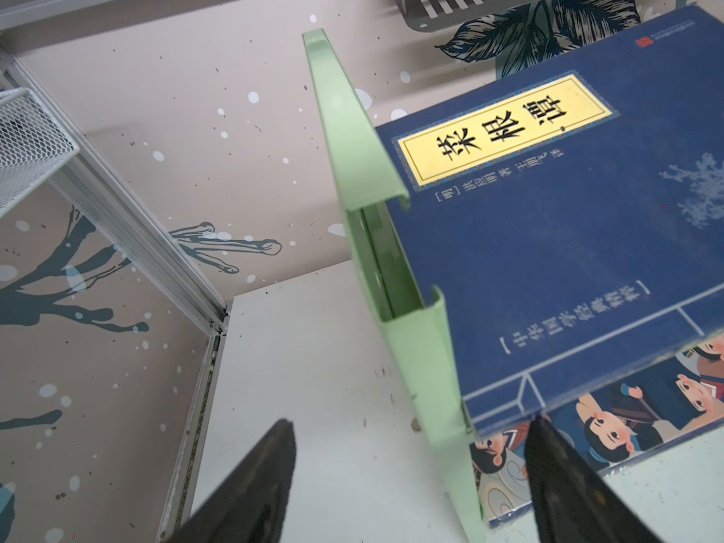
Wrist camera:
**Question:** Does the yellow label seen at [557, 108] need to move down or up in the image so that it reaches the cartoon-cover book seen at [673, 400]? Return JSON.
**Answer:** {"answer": "down"}

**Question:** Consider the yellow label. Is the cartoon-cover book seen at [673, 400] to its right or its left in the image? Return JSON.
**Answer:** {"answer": "right"}

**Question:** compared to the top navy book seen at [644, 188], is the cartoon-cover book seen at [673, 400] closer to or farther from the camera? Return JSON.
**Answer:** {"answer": "farther"}

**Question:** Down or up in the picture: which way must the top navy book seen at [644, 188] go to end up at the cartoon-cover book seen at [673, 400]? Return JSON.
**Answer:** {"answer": "down"}

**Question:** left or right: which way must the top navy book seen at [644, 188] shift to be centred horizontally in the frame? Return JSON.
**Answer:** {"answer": "left"}

